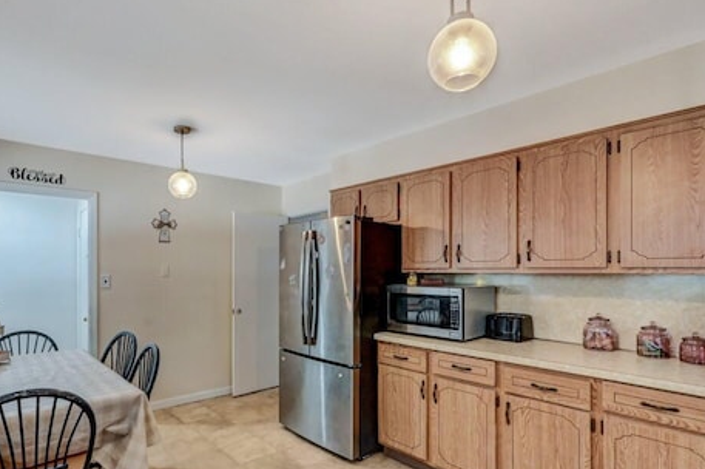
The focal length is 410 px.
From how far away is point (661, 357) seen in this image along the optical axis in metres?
2.31

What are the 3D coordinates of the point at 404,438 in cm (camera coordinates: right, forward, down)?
(36, 279, 144)

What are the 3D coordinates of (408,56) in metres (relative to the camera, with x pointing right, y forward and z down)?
(0.27, 2.23, -0.91)

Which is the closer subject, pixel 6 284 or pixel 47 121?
pixel 47 121

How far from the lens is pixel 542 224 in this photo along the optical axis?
2.59 m

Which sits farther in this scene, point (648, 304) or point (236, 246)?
point (236, 246)

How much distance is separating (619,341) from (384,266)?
1.52 m

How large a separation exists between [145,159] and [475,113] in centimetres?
297

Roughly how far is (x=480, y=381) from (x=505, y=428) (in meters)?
0.28

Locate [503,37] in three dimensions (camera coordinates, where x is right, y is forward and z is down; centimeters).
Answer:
(71, 213, -93)

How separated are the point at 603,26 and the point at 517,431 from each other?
206cm

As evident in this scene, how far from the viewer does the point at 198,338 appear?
13.7ft

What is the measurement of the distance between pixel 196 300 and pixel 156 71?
2609 millimetres

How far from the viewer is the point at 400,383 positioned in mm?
2855

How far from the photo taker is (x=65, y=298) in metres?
4.58

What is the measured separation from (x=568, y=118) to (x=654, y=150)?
0.49m

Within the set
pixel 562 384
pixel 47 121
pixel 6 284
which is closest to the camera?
pixel 562 384

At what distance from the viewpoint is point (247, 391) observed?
435 cm

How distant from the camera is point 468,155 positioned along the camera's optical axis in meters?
3.01

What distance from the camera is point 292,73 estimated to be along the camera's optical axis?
92.2 inches

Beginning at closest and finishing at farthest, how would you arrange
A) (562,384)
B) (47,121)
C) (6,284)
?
(562,384) → (47,121) → (6,284)

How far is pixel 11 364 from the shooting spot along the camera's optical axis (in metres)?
2.39

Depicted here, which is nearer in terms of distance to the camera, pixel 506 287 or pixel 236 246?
pixel 506 287
